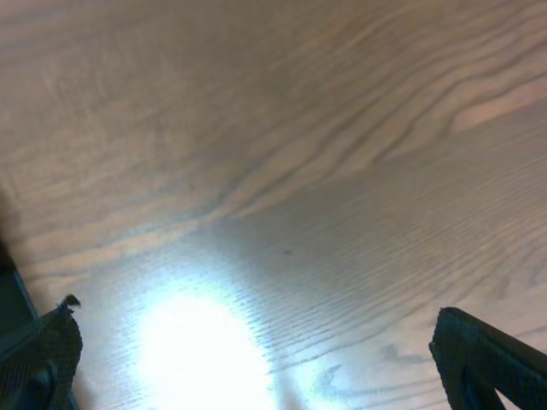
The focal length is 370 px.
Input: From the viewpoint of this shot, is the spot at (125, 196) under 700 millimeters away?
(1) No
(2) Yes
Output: (2)
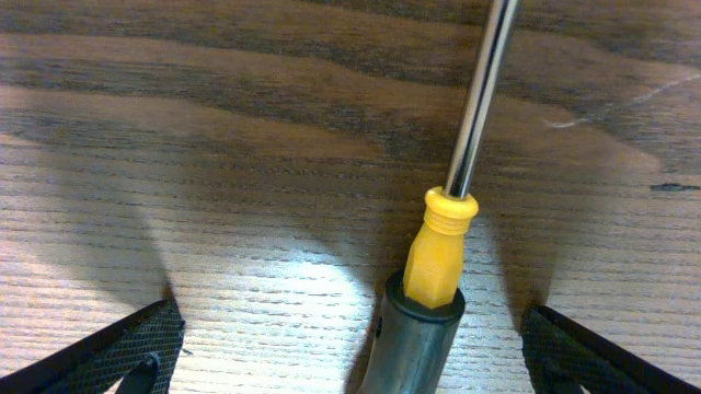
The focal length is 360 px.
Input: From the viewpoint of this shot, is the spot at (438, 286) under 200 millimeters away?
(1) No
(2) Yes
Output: (2)
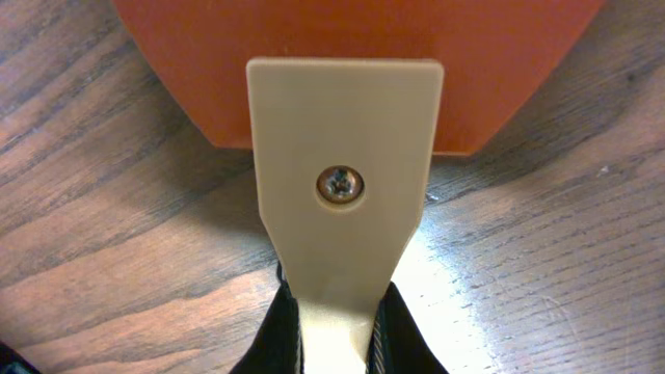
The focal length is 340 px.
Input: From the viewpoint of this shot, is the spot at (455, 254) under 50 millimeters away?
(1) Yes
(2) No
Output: (2)
